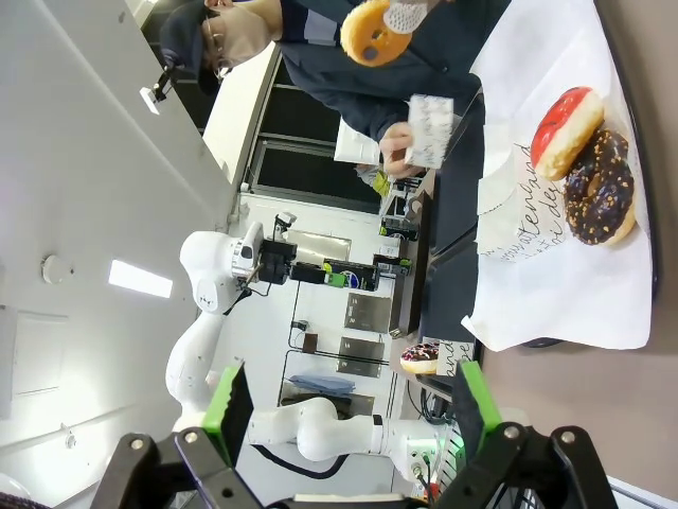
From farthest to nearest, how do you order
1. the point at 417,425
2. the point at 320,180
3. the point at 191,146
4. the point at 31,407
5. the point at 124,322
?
the point at 320,180 → the point at 191,146 → the point at 124,322 → the point at 31,407 → the point at 417,425

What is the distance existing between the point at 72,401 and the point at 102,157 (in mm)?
1758

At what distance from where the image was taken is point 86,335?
2.327m

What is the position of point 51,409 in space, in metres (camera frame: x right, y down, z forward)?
(-1.955, 1.001, 1.932)

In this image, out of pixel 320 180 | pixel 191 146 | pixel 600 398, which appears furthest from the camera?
pixel 320 180

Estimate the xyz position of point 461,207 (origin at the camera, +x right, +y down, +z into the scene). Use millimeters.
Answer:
(236, -106, 716)

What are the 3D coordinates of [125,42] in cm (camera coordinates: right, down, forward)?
(-151.3, -154.6, 209.4)

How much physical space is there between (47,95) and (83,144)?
470 mm

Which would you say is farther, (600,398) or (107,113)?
(107,113)

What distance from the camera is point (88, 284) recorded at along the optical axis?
7.591 feet

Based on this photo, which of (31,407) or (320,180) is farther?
(320,180)

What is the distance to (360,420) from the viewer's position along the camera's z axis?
1.009m

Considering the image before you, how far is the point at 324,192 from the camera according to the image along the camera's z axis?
4741mm

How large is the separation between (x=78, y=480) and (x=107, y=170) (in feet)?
7.833

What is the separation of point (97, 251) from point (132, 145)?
0.857 meters

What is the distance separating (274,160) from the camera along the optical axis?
4.678 meters

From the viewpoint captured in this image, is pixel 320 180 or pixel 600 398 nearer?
pixel 600 398

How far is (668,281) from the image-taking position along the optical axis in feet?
0.631

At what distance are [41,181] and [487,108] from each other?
2357 millimetres

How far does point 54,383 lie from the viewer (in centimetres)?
198.4

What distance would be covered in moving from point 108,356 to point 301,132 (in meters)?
3.428

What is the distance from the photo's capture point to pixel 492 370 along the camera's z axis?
467 mm

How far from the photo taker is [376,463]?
11.264 ft
